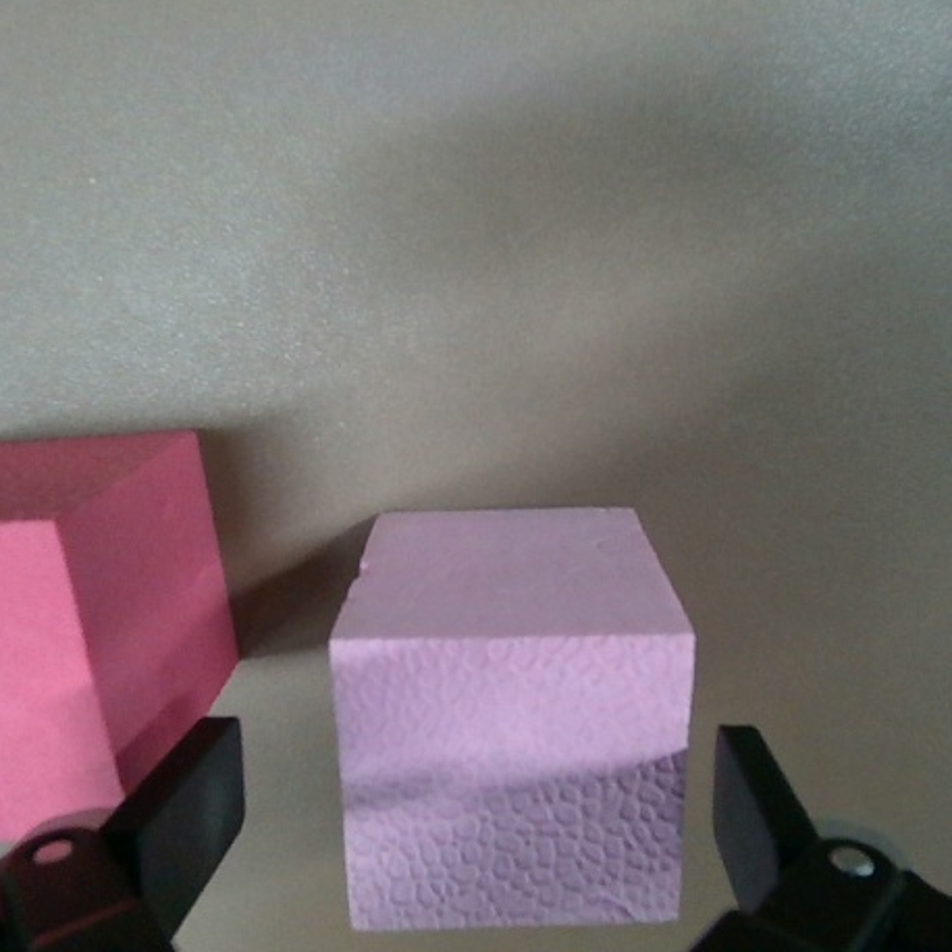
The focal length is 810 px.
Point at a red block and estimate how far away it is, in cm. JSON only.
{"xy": [28, 641], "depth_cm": 13.1}
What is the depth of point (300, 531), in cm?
19.0
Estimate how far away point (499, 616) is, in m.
0.141
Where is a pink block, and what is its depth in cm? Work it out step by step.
Position in the image: (514, 711)
Edges: (334, 722), (692, 716)
Size in the image = √((692 − 334)² + (722 − 716)²) = 358 px
True size ≈ 6.0 cm
Distance from the camera = focal length × true size ÷ size in the image = 810 × 6.0 ÷ 358 = 13.6 cm
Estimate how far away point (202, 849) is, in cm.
13.3
